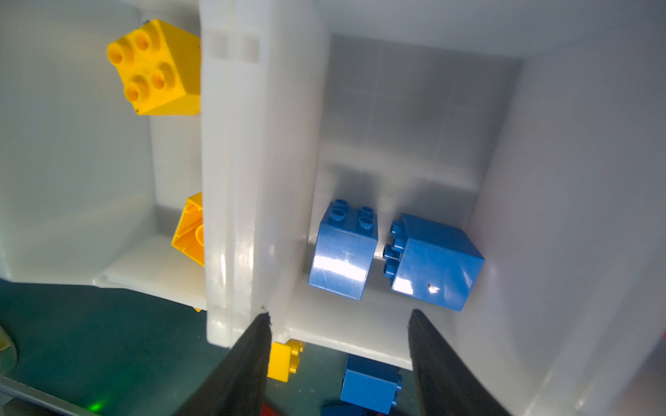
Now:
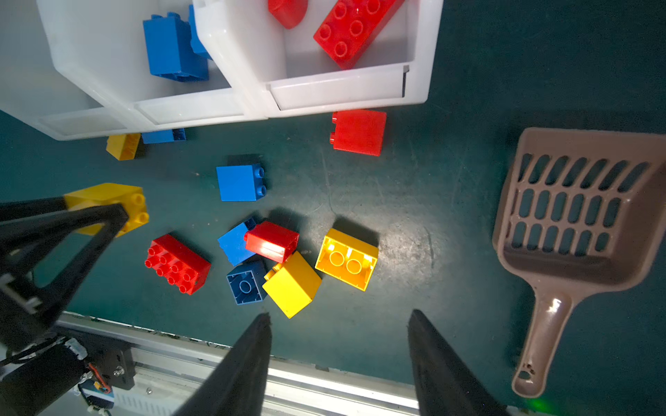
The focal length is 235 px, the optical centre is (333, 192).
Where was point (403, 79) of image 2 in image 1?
out of view
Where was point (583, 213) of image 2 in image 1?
out of view
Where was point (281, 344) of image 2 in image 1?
out of view
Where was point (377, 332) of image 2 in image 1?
out of view
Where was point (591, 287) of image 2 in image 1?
out of view
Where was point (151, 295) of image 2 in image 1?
out of view
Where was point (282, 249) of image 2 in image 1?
out of view
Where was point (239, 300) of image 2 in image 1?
out of view
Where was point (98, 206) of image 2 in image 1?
moved
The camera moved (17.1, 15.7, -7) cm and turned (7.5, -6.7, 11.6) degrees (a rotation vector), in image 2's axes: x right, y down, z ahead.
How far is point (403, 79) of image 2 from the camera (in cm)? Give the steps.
Match in image 1: out of view, so can't triangulate
Depth ≈ 15.2 cm
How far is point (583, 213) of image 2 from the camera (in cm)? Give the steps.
Match in image 1: out of view, so can't triangulate
Depth ≈ 17.2 cm
